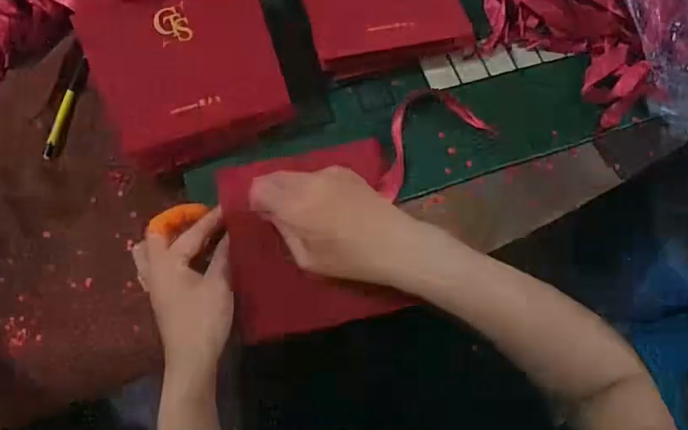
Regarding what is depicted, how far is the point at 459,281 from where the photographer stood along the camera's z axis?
0.340 m

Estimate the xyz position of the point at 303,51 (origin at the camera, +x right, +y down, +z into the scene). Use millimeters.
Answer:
(-33, -146, 444)

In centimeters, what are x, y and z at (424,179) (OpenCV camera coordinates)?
(6.7, -2.8, 42.4)

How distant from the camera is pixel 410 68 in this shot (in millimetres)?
455

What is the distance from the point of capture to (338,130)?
1.437ft

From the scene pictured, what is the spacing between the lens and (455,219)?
418 millimetres

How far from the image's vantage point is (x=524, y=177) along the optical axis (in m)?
0.430

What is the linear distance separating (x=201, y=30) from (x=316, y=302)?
0.747ft

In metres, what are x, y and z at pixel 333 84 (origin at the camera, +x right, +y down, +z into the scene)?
(-0.007, -0.112, 0.441)

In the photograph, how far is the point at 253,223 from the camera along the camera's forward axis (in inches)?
15.04

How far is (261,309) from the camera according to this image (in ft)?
1.232

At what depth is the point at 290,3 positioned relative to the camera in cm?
45.3

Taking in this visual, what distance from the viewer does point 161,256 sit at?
363 millimetres
